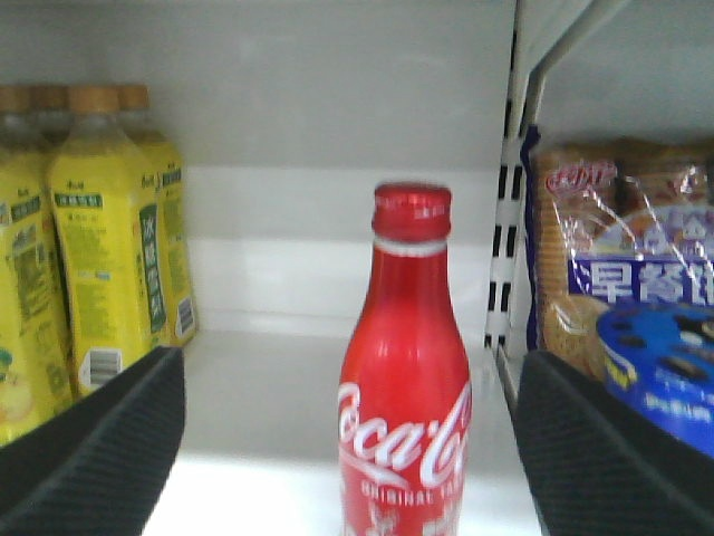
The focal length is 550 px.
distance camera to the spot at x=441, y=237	7.6 inches
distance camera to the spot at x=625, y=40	16.0 inches
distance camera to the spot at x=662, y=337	10.0 inches
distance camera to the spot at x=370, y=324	8.2 inches
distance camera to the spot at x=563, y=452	3.9 inches
